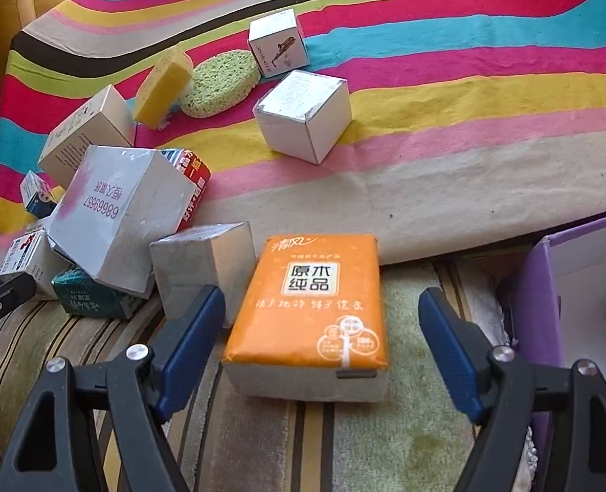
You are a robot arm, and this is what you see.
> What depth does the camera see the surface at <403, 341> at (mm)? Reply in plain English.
Along the camera's viewing axis, the surface at <403, 341> is 121 mm out.
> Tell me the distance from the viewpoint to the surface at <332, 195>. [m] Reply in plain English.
The distance from the camera to the surface at <332, 195> is 0.172 m.
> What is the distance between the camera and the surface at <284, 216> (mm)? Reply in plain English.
The range from the camera to the surface at <284, 216> is 174 mm.
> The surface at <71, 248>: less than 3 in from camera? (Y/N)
N
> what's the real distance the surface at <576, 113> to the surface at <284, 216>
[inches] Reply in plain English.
The distance of the surface at <576, 113> from the surface at <284, 216> is about 8.6 in.
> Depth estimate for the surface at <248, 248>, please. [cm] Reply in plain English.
Seen from the camera, the surface at <248, 248> lies at a depth of 14.8 cm.
